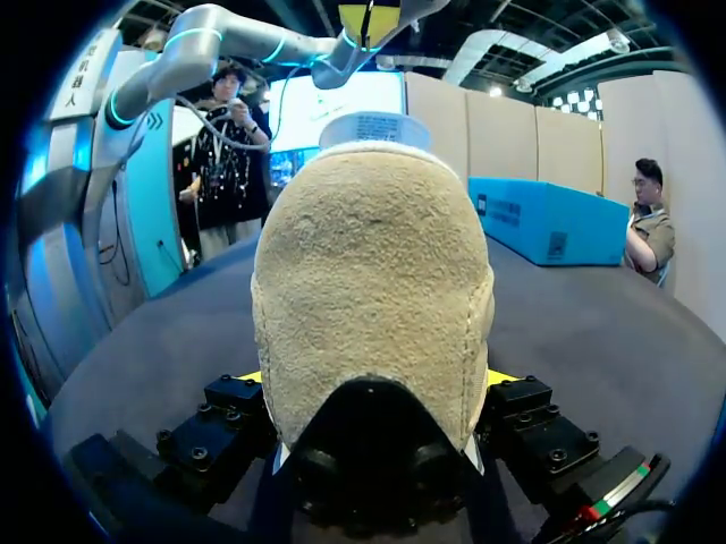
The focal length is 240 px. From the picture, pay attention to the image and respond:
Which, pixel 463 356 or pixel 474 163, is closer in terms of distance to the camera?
pixel 463 356

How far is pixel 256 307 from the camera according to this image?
0.225ft

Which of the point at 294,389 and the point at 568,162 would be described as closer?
the point at 294,389

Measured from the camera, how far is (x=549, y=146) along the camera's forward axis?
174.3 centimetres

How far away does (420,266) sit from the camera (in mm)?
63

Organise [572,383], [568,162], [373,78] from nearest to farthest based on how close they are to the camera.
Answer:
[572,383], [373,78], [568,162]

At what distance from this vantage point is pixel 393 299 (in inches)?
2.41

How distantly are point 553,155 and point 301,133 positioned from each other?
244.4 centimetres

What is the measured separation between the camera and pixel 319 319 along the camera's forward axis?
6.2 cm

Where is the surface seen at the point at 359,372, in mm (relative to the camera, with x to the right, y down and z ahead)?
(-5, 24, 59)

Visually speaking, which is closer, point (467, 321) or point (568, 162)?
point (467, 321)

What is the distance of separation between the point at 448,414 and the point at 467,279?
0.133 ft

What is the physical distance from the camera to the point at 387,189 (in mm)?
61

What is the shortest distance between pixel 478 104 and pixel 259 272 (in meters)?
2.52

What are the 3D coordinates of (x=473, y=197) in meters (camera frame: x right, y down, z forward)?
(0.260, -0.223, 0.596)

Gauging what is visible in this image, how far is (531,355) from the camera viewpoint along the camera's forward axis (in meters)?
0.16

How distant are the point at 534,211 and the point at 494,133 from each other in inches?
83.81

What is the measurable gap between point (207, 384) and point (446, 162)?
2167 millimetres

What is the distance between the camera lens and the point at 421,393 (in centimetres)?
5.9

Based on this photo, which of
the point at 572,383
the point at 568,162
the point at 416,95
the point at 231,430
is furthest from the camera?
the point at 568,162

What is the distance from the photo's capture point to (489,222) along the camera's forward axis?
516mm

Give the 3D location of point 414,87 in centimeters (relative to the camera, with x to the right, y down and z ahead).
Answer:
(29.4, -157.9, 149.5)

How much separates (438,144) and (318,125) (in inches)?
39.60
